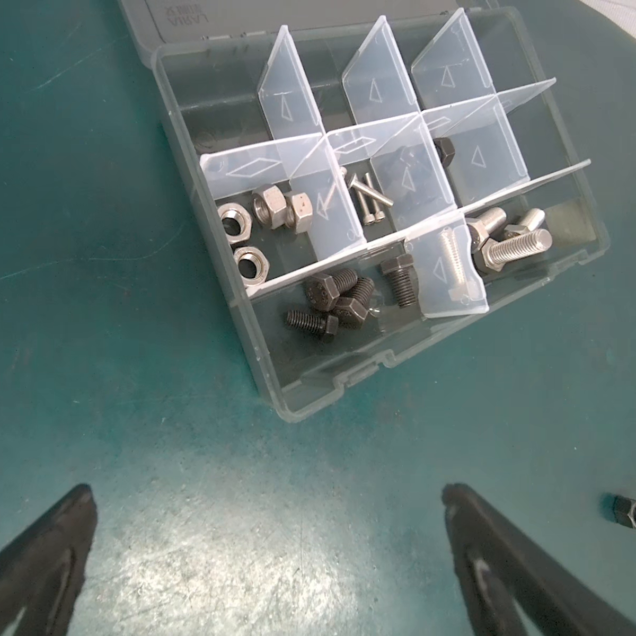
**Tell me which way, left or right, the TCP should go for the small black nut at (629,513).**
right

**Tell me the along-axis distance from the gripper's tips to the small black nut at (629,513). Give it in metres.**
0.126 m

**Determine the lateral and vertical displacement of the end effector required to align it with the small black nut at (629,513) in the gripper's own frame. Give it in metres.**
right by 0.298 m, down by 0.184 m

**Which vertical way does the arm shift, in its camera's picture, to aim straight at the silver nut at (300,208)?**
up

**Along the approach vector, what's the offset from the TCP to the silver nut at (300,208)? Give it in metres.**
0.163 m

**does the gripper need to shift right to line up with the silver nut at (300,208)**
yes

